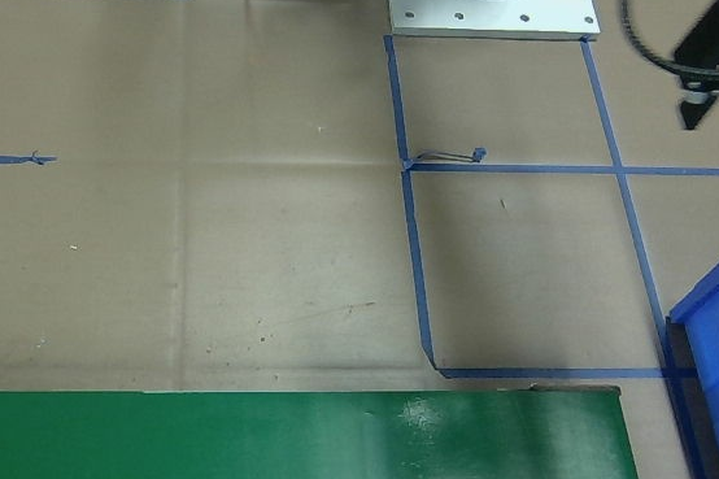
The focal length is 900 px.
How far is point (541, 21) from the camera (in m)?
1.09
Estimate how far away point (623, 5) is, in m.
1.12
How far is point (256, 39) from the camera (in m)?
1.07
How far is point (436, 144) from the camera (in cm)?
100.0
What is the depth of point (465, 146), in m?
1.00
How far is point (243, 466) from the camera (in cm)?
74.7
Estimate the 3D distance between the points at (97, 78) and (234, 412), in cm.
44.7
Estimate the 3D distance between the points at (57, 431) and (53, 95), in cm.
41.7
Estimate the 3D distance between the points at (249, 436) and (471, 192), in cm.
38.9
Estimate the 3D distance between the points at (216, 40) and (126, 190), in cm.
22.7
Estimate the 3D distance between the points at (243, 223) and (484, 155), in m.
0.28
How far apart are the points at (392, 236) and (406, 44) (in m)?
0.27
